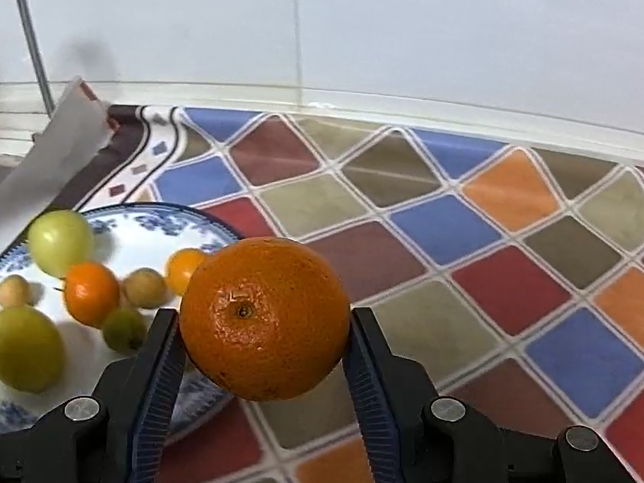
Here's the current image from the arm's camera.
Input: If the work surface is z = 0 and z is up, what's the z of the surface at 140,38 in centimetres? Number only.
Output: 10.9
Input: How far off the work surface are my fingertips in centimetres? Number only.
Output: 12.6
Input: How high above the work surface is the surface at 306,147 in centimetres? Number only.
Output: 1.7
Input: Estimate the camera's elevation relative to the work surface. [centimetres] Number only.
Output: 23.0
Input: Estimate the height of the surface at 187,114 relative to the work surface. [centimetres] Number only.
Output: 4.0
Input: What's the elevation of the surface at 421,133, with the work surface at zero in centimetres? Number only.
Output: 4.2
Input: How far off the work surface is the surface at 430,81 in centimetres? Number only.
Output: 7.9
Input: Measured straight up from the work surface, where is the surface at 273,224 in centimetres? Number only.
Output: 0.0
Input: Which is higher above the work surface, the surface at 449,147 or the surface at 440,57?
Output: surface at 440,57
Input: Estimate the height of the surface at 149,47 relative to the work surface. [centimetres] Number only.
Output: 9.8
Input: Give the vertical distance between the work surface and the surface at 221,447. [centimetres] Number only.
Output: 0.0
